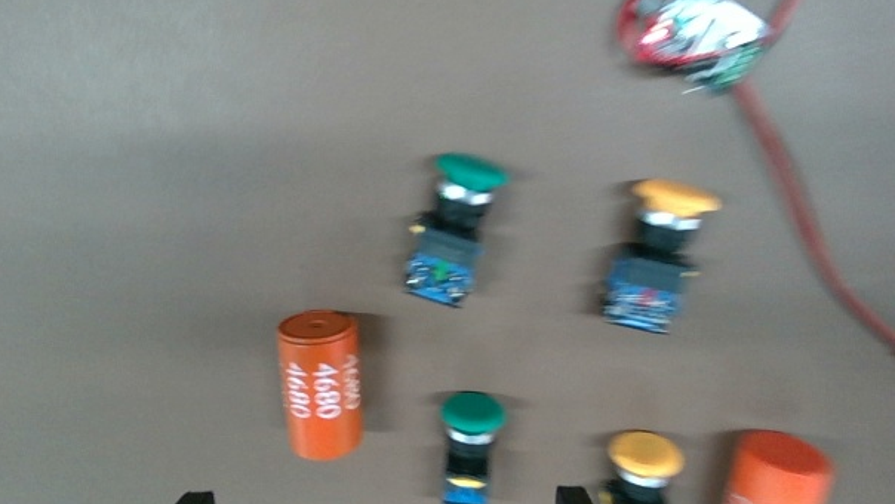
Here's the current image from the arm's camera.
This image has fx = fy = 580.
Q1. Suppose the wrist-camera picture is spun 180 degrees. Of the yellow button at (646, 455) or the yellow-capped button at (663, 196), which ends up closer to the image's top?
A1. the yellow button

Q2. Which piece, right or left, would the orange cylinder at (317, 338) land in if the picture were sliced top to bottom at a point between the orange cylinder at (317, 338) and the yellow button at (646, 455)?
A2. left

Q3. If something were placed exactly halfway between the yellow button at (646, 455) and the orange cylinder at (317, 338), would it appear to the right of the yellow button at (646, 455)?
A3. no

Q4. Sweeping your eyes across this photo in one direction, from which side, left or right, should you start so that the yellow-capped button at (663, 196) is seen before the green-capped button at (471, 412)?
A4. right

